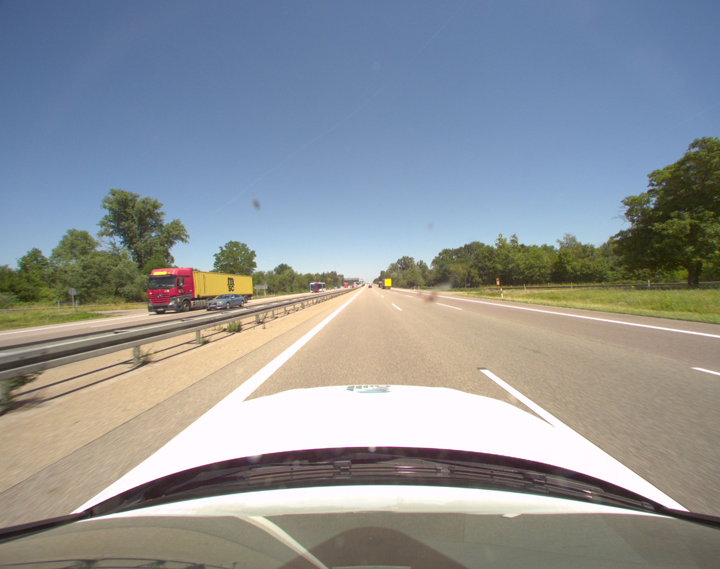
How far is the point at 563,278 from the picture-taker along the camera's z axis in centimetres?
5918

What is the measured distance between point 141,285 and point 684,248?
80497mm

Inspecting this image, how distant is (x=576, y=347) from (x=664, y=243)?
2652 cm

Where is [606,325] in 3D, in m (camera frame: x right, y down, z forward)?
(8.64, 1.49, 9.64)

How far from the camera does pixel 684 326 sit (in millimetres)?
9023

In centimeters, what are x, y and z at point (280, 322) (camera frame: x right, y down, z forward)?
(-369, 171, 1181)

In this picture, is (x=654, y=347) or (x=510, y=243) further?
(x=510, y=243)

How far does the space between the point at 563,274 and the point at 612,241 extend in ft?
116

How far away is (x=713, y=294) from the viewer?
17916 millimetres

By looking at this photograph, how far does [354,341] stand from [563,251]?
67.6 m

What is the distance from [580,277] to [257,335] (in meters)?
66.8

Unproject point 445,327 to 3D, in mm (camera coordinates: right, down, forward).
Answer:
(2874, 1587, 9603)

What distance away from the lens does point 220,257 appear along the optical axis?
78271 millimetres

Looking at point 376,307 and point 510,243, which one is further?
point 510,243

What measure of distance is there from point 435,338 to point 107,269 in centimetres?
7289

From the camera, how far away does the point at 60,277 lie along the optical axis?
49100 mm

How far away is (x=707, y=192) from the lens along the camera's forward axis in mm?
21437

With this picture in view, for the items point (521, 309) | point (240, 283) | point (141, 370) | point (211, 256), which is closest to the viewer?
point (141, 370)

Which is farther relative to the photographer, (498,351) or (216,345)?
(216,345)

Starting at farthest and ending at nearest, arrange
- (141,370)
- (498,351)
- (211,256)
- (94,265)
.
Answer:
(211,256)
(94,265)
(498,351)
(141,370)

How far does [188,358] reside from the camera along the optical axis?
5.97 metres

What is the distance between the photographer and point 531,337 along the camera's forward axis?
7694 millimetres

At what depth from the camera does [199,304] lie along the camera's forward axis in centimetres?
2561
